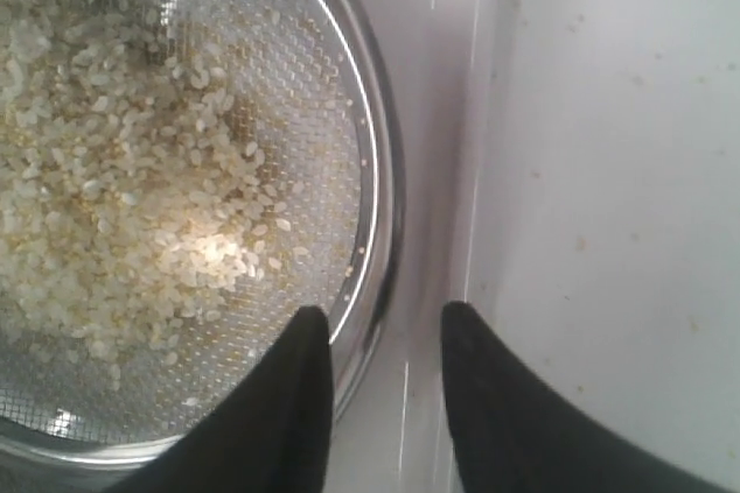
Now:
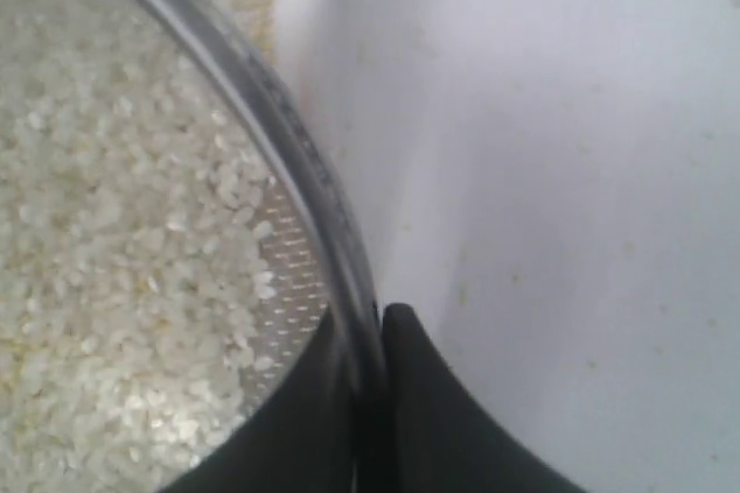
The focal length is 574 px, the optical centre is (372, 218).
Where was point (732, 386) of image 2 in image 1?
out of view
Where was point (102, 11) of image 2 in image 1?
out of view
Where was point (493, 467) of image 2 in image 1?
on the gripper
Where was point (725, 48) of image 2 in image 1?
out of view
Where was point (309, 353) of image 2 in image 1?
on the gripper
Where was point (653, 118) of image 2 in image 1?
out of view
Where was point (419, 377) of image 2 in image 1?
on the gripper
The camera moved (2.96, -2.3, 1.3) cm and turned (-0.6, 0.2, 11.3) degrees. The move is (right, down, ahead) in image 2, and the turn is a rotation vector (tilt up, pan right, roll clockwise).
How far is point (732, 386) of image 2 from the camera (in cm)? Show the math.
Match in image 1: out of view, so can't triangulate
Depth by eye ≈ 16.8 cm
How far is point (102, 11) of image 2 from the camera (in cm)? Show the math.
Match in image 1: out of view, so can't triangulate
Depth by eye ≈ 11.9 cm
